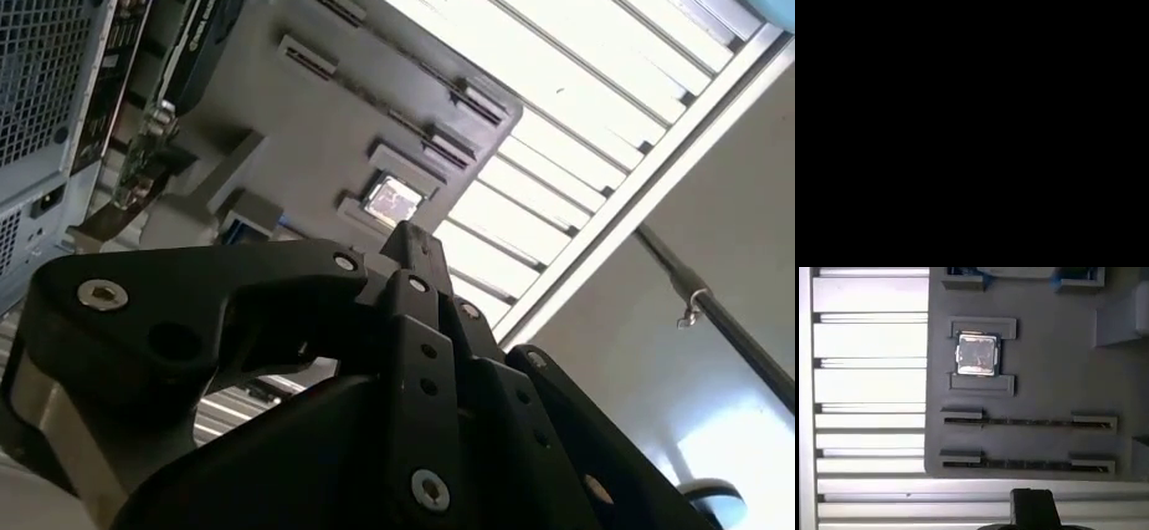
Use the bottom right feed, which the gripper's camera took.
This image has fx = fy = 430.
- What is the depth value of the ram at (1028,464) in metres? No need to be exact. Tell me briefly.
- Around 0.37 m.
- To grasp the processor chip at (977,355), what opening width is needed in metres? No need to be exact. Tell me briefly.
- 0.03 m or so.
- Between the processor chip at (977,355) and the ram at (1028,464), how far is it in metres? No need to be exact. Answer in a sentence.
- The distance is about 0.10 m.
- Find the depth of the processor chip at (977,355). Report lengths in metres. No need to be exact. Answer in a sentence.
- The depth is 0.35 m.
